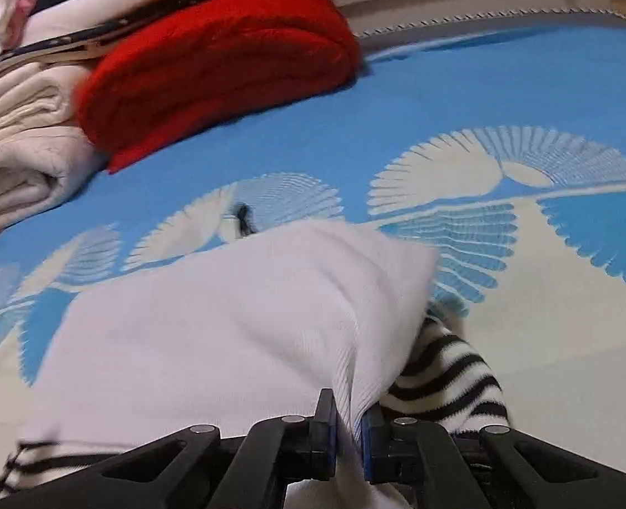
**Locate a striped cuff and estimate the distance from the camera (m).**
[442, 374], 0.175 m

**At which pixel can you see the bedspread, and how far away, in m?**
[604, 319], 0.208 m

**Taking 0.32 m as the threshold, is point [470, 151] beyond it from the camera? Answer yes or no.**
Yes

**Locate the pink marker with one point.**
The camera can't see the pink marker from here.

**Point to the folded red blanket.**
[225, 74]

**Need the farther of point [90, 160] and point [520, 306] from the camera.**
point [90, 160]

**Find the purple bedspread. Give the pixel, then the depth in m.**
This photo doesn't show any purple bedspread.

